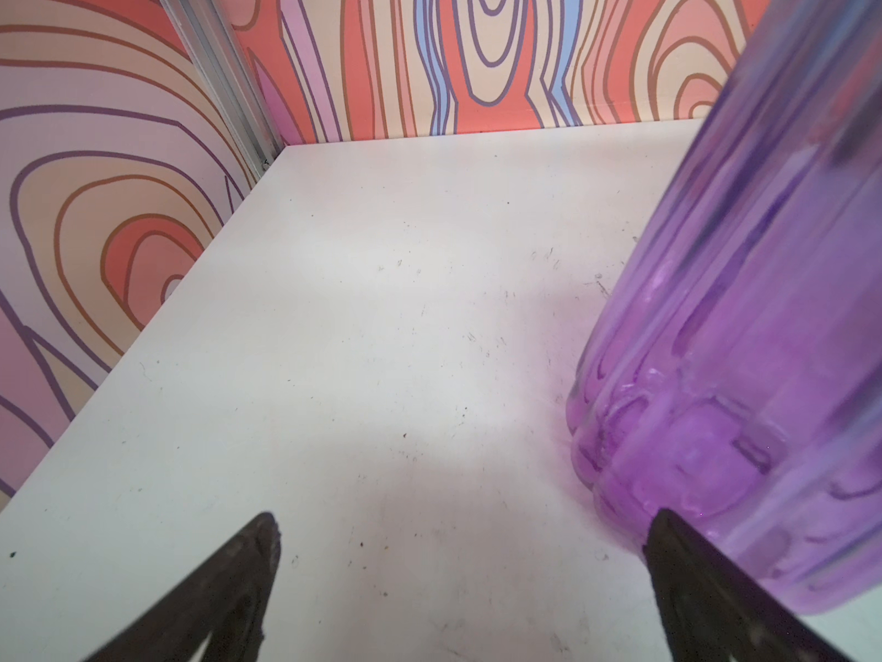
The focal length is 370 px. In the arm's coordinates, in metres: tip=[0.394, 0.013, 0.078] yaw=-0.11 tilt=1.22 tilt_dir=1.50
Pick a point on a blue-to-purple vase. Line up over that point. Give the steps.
Blue-to-purple vase: at (786, 343)
Spot straight below the gripper: (473, 592)
Offset right in the image ~ 0.064 m
Offset up in the image ~ 0.015 m
Image right, in the arm's axes = (cos(yaw), sin(yaw)) = (cos(-0.11), sin(-0.11)) = (0.994, -0.110)
Image up, in the arm's axes = (-sin(yaw), cos(yaw)) = (0.110, 0.994)
Move = offset right * image right + offset up * image up = 0.064 * (0.994, -0.110) + 0.015 * (0.110, 0.994) = (0.065, 0.008) m
Target = tip + move = (0.394, 0.013) + (0.065, 0.008) = (0.459, 0.021) m
Length of the move = sqrt(0.065**2 + 0.008**2) = 0.065 m
Lined up already (within 0.02 m)? 0.065 >= 0.02, so no
